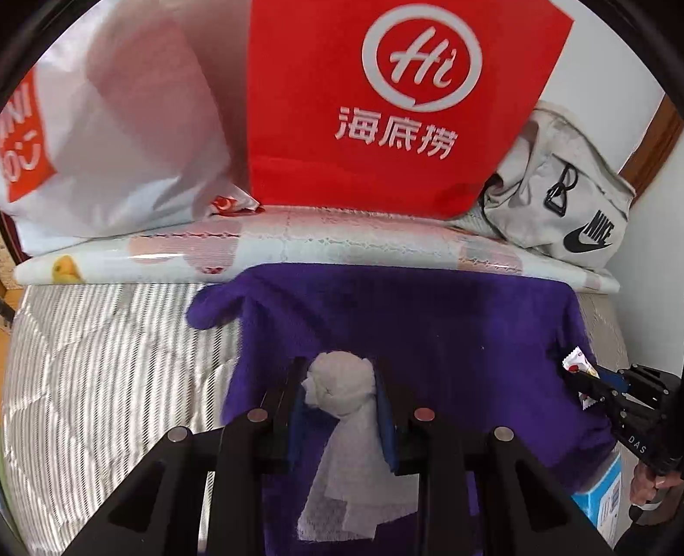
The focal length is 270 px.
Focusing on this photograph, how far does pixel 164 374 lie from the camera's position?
13.9 cm

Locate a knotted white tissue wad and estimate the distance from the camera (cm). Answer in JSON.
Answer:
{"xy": [340, 388], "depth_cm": 10.3}

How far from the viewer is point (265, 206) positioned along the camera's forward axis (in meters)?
0.231

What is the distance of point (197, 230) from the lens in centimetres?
16.2

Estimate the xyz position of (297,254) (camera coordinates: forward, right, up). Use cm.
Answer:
(16.5, -2.8, 1.5)

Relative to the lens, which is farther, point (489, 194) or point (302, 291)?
point (489, 194)

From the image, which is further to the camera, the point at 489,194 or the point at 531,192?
the point at 489,194

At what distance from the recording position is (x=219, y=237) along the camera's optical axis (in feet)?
0.528

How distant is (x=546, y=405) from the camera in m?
0.171

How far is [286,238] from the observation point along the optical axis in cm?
16.9

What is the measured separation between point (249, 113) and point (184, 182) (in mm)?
68

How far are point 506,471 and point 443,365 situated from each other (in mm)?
139

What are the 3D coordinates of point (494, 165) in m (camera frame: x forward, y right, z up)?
(0.208, 0.144, 0.109)

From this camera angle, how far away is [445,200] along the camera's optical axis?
0.241m

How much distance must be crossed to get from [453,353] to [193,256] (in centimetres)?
19.7

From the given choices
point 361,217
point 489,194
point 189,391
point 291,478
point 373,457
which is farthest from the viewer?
point 489,194

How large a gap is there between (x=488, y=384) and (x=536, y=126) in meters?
0.259

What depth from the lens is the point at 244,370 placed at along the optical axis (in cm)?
12.2
